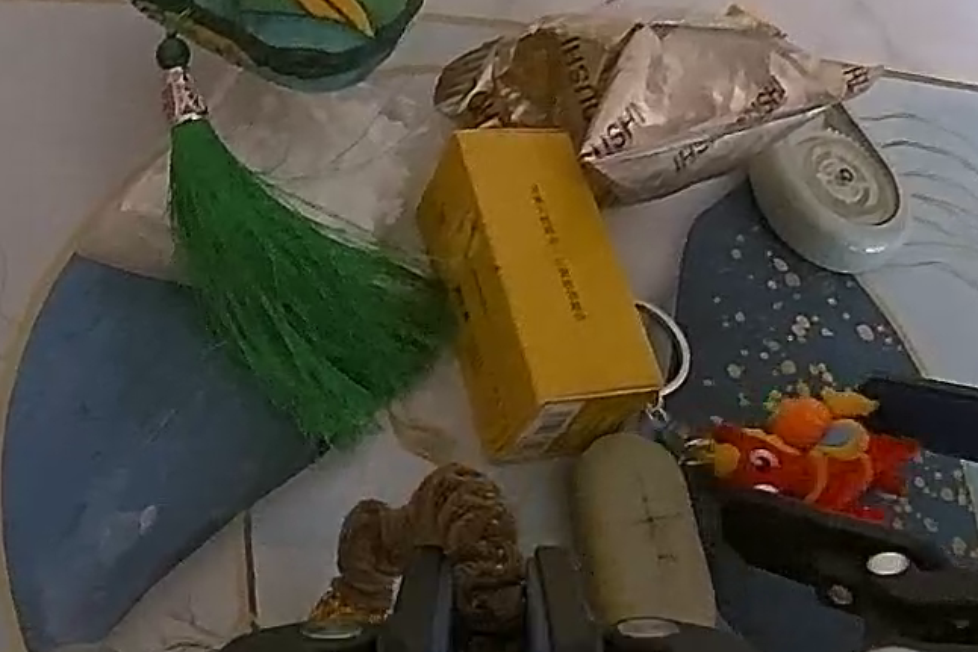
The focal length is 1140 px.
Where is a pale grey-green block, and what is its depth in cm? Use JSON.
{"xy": [639, 534], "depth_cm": 23.4}
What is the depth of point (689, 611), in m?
0.226
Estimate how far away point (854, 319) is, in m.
0.313
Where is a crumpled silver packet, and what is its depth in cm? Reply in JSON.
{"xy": [692, 103], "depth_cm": 26.5}
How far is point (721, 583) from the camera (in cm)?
25.1
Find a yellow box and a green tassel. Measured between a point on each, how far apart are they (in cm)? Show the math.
Yellow box: pixel (533, 292), depth ≈ 23.9 cm
Green tassel: pixel (300, 292), depth ≈ 23.9 cm
Gap across the image ≈ 4.9 cm
Depth gap = 23.9 - 23.9 = 0.0 cm
Total distance = sqrt(gap across the image^2 + depth gap^2) = sqrt(4.9^2 + 0.0^2) = 4.9 cm
